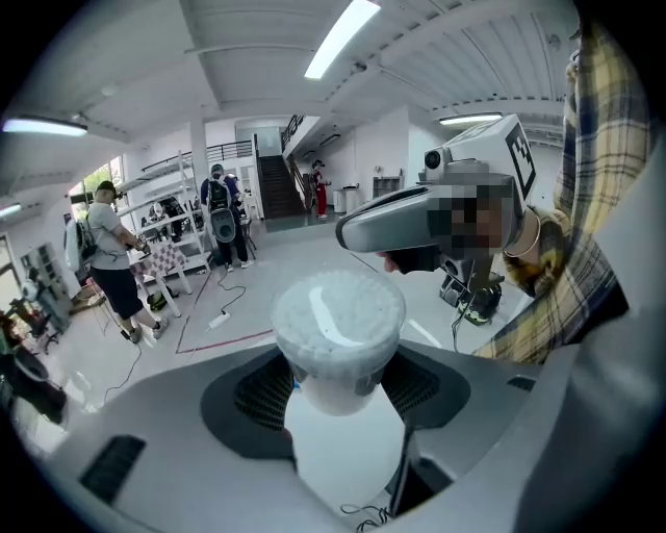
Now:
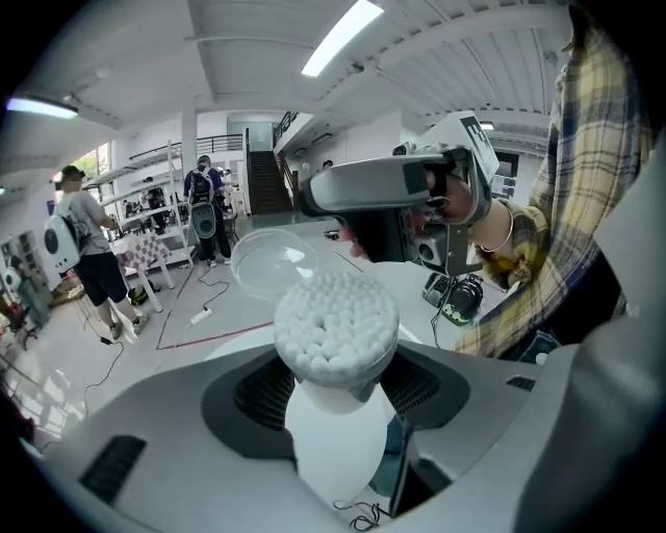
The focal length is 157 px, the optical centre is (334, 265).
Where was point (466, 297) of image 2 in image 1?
[485, 295]
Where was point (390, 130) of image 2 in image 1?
[398, 127]
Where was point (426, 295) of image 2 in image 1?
[443, 294]
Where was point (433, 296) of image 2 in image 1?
[450, 295]
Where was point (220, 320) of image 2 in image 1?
[237, 323]
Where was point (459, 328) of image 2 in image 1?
[477, 327]
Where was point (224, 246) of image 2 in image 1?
[241, 250]
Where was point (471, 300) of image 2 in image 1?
[490, 298]
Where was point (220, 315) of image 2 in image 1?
[237, 319]
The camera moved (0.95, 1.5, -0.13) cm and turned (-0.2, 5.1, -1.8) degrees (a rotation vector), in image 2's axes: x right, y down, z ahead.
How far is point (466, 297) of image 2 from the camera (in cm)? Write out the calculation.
Match in image 1: (485, 295)
Lens distortion: too large to triangulate
Depth ≈ 115.9 cm
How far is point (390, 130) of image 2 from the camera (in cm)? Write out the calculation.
Match in image 1: (398, 127)
Lens distortion: too large to triangulate
Depth ≈ 250.7 cm
